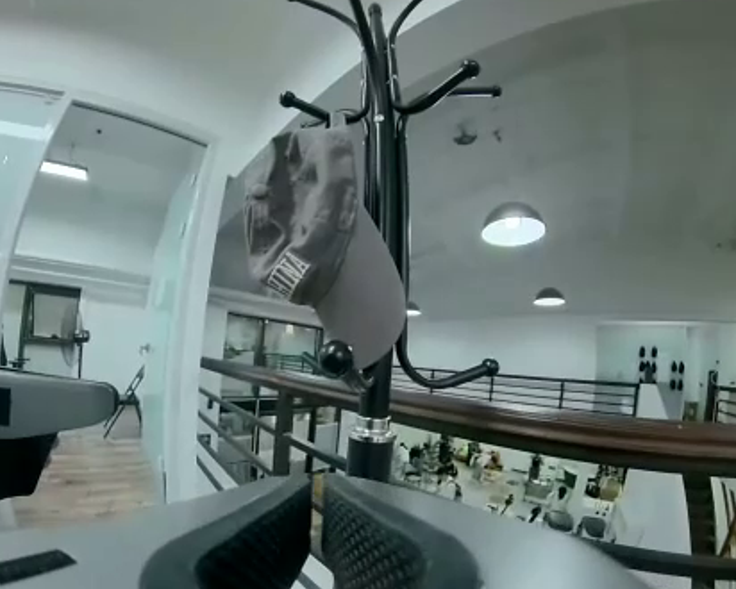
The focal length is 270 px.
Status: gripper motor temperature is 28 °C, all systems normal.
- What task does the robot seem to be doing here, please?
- Possibly taking or hanging a cap
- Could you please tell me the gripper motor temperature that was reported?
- The reported gripper motor temperature is 28 °C.
- Say the depth of the cap @ x=324, y=238. A rough figure will do.
- 0.2 meters.
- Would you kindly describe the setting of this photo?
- An indoor upper level with railings, overlooking a lower floor
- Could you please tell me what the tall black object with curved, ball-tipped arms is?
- It is a coat rack.
- what depth is point x=560, y=366 at
A rough figure will do.
- 4.8 meters.
- the depth at point x=206, y=229? A rough figure will do.
- 1.4 meters.
